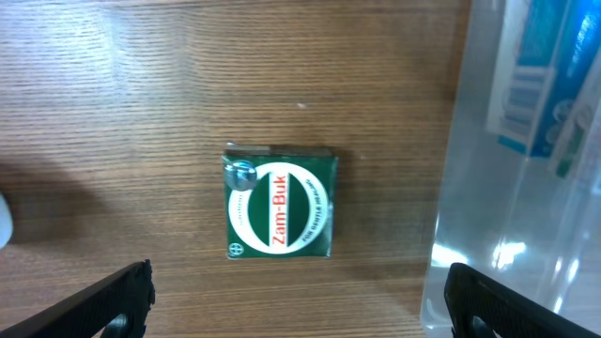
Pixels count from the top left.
Q: What left-right shift would put the TCP in line with the dark green box at column 278, row 206?
A: left: 12 millimeters
Q: Tell me the along-axis distance from the gripper's tips to the dark green box at column 278, row 206.
1) 133 millimeters
2) 75 millimeters
3) 237 millimeters
4) 420 millimeters
A: 2
